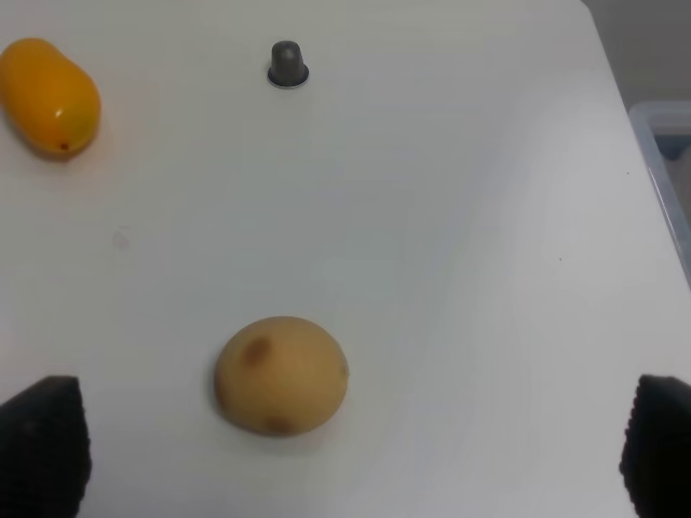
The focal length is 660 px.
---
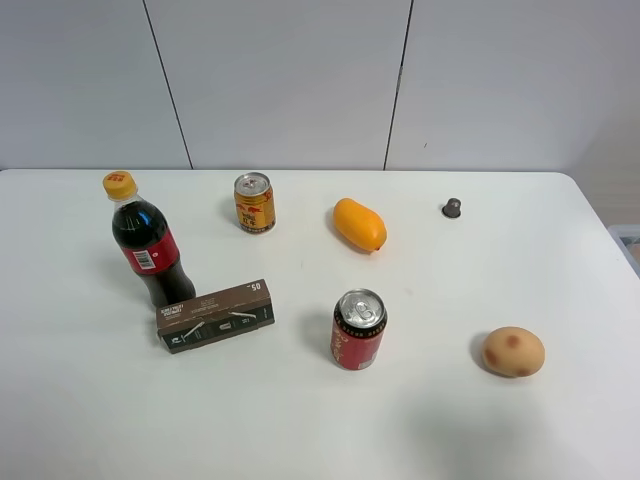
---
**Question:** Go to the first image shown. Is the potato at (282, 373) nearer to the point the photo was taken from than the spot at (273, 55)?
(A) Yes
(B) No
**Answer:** (A) Yes

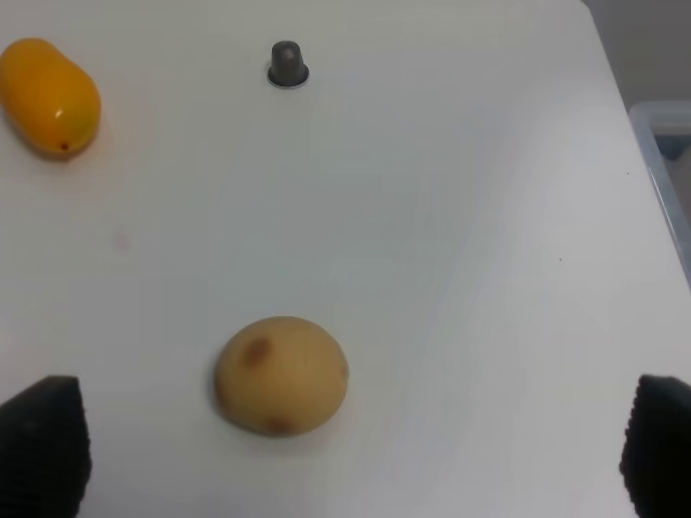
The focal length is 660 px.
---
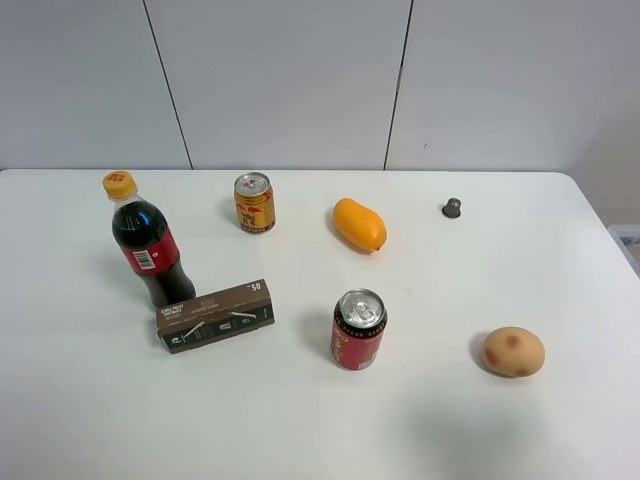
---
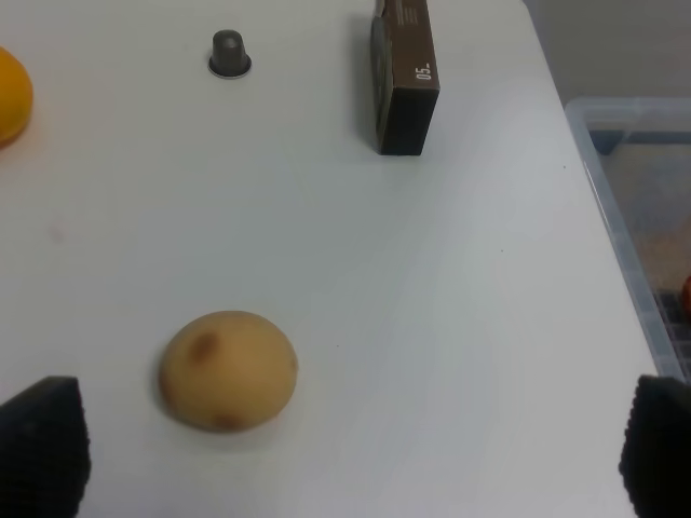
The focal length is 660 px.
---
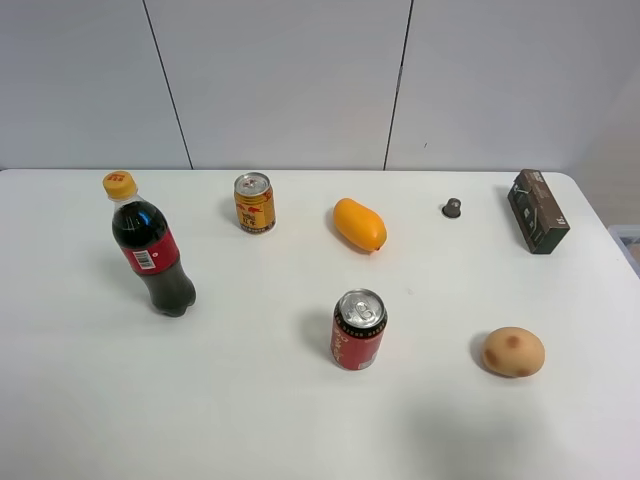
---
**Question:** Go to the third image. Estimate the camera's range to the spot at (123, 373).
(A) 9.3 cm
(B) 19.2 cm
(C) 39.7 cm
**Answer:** (C) 39.7 cm

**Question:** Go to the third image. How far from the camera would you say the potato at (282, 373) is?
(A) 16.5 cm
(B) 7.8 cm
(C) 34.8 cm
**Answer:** (C) 34.8 cm

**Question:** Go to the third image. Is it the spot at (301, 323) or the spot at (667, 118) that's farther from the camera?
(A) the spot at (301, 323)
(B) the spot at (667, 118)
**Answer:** (B) the spot at (667, 118)

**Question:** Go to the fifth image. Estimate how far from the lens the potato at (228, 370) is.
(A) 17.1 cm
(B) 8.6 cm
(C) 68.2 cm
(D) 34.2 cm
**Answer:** (D) 34.2 cm

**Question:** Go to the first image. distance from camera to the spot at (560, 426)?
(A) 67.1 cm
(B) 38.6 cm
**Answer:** (B) 38.6 cm

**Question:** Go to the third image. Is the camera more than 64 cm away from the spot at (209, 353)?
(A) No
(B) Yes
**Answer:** (A) No

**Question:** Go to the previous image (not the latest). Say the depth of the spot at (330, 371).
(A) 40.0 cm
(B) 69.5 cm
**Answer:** (A) 40.0 cm

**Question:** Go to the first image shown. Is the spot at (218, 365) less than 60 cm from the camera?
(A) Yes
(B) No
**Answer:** (A) Yes

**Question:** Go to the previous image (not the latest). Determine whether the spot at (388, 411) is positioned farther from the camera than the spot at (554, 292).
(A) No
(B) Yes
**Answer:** (A) No

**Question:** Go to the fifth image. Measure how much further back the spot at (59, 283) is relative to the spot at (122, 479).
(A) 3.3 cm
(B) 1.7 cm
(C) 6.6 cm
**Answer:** (C) 6.6 cm

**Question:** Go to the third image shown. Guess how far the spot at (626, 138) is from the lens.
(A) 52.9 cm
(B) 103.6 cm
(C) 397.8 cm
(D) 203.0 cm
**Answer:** (A) 52.9 cm

